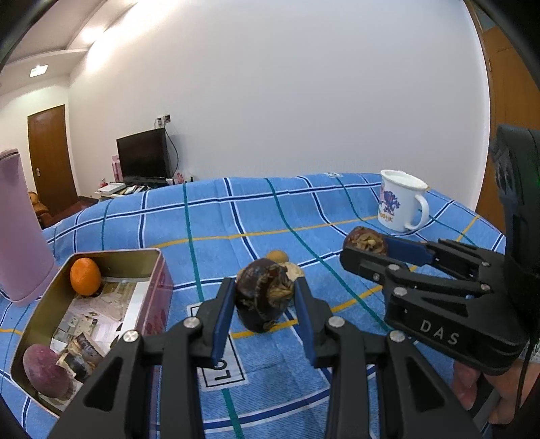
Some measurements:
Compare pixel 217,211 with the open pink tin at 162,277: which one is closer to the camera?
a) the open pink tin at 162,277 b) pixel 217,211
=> a
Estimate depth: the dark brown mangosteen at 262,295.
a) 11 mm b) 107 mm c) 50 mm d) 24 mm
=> b
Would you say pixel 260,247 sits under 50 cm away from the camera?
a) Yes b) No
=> a
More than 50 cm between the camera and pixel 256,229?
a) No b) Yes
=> a
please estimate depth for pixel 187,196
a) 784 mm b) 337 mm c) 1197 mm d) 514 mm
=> b
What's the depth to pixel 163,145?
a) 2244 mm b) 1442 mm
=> b
